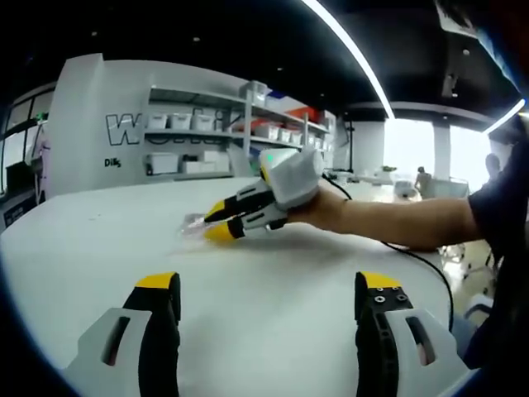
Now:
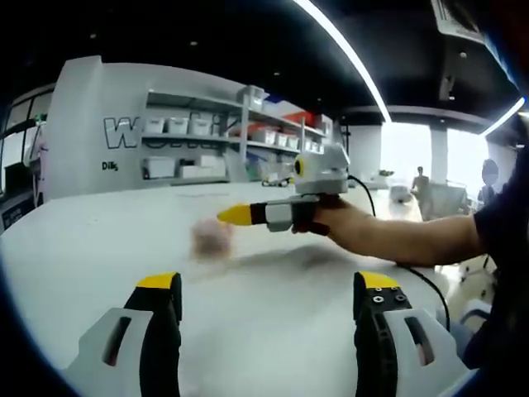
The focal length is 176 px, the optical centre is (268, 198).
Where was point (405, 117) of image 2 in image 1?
[408, 114]
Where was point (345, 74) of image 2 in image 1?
[348, 70]
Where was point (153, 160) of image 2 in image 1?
[156, 155]
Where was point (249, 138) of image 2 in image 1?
[252, 133]
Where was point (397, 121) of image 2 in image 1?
[400, 118]
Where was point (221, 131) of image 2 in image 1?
[225, 126]
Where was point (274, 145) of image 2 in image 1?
[277, 140]
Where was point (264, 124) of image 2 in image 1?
[267, 119]
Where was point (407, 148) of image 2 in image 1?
[410, 144]
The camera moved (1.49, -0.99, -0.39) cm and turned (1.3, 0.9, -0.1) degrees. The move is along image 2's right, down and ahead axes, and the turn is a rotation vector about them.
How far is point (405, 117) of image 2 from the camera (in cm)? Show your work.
Match in image 1: (408, 114)
Lens distortion: too large to triangulate
Depth by eye ≈ 347.9 cm
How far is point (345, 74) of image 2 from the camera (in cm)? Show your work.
Match in image 1: (348, 70)
Lens distortion: too large to triangulate
Depth by eye ≈ 266.3 cm
